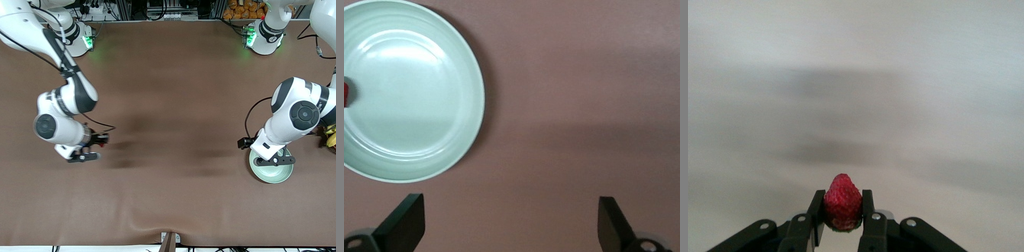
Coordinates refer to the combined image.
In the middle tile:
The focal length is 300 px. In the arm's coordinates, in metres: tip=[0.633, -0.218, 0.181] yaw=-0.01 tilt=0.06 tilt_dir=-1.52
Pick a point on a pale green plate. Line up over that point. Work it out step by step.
Pale green plate: at (390, 89)
Where the gripper would land: (521, 131)
Error right in the picture ≈ -0.147 m
Error up in the picture ≈ 0.053 m
Picture right, in the arm's axes = (cos(yaw), sin(yaw)) = (cos(-0.01), sin(-0.01)) = (1.000, -0.010)
Picture up, in the arm's axes = (-sin(yaw), cos(yaw)) = (0.010, 1.000)
Move = error right × picture right + error up × picture up = -0.147 × (1.000, -0.010) + 0.053 × (0.010, 1.000) = (-0.146, 0.054) m
New position = tip + move = (0.633, -0.218) + (-0.146, 0.054) = (0.487, -0.164) m
Distance to move = √((-0.146)² + 0.054²) = 0.156 m
Lined up before the move (within 0.02 m)? 0.156 ≥ 0.02, so no
